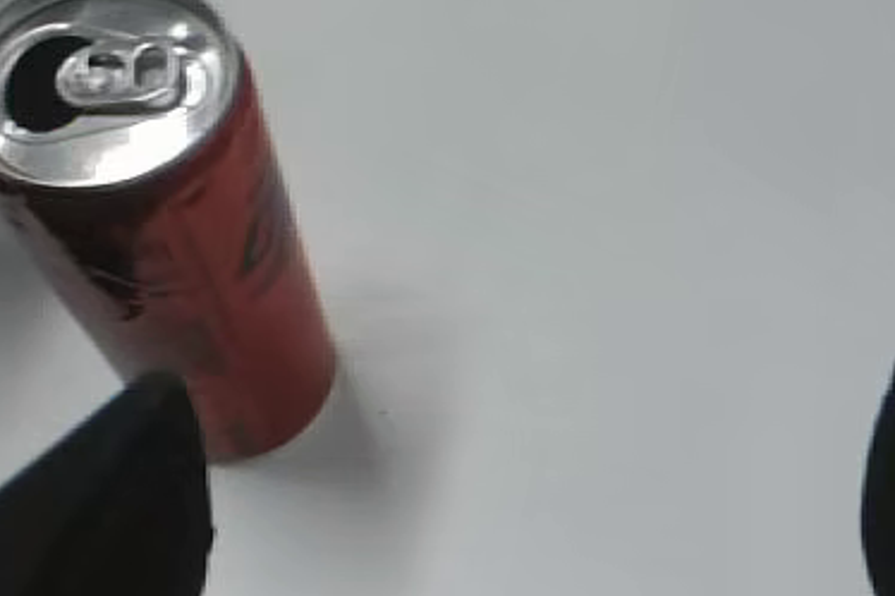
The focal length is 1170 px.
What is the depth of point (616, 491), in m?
0.325
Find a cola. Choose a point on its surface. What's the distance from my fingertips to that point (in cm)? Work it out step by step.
Where the fingertips would meet: at (544, 463), depth ≈ 12.1 cm
Cola: at (171, 226), depth ≈ 22.9 cm
Ahead = object depth - fingertip depth = 22.9 - 12.1 = 10.8 cm
Right of the fingertips ≈ -7.4 cm
Down from the fingertips ≈ -2.4 cm
Straight-line distance = √(ahead² + right² + down²) = √(10.8² + (-7.4)² + (-2.4)²) = 13.3 cm
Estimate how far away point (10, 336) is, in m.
0.347
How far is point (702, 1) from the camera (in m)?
0.426
